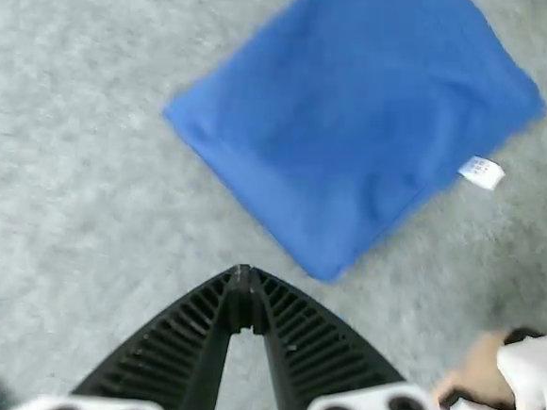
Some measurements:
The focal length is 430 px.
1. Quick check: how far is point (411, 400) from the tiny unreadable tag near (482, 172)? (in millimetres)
Around 222 millimetres
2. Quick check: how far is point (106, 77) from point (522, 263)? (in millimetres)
Around 277 millimetres
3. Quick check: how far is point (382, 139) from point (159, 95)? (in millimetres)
Around 137 millimetres
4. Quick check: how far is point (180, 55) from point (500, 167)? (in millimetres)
Around 207 millimetres
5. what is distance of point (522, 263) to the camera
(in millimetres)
Around 264 millimetres
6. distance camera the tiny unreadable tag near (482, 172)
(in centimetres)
Around 26.5 centimetres
